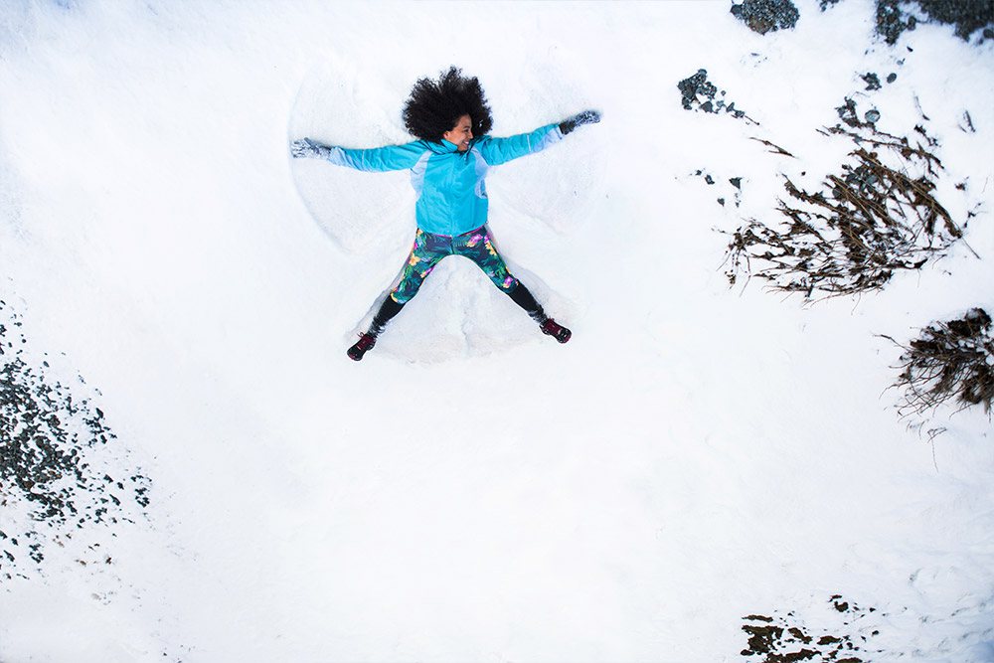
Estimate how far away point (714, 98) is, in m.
3.164
